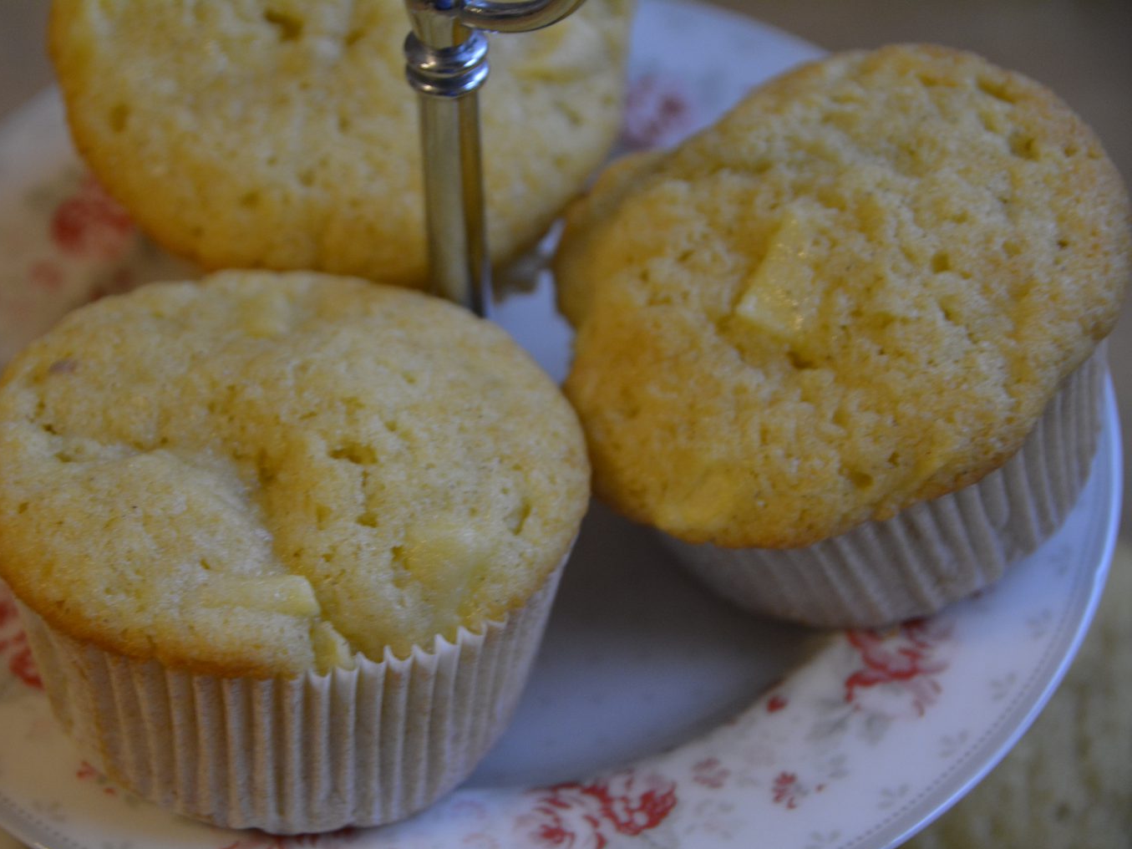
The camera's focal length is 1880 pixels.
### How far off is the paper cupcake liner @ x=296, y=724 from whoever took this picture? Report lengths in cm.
roughly 21.2cm

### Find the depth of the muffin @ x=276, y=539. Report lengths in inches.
roughly 8.4in

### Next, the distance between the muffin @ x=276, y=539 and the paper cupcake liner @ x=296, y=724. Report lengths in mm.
roughly 21mm

